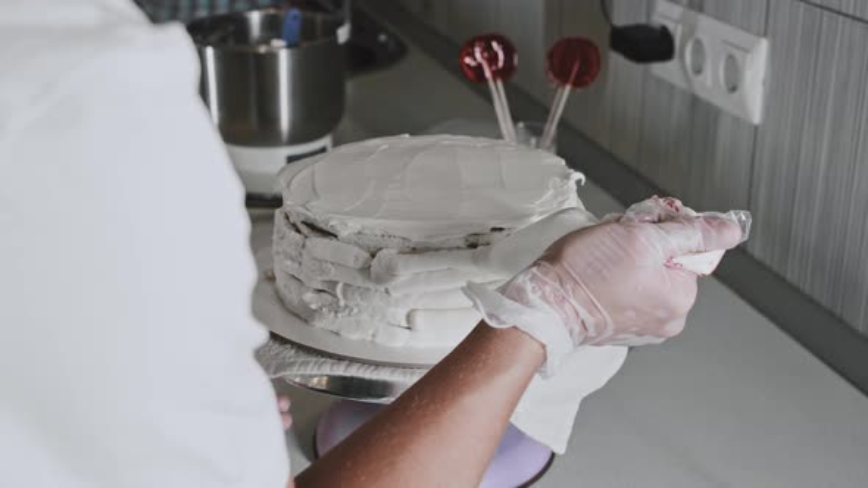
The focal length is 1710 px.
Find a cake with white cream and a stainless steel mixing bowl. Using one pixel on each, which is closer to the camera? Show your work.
Cake with white cream: pixel (415, 232), depth ≈ 132.0 cm
Stainless steel mixing bowl: pixel (271, 77), depth ≈ 172.7 cm
Compare the depths: 132.0 < 172.7
Closer to the camera: cake with white cream
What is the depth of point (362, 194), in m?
1.370
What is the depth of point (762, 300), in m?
1.542
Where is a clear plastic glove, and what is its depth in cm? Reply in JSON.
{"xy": [611, 281], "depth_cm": 117.4}
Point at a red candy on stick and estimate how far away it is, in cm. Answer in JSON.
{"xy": [568, 75], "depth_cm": 164.5}
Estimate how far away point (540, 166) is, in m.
1.408
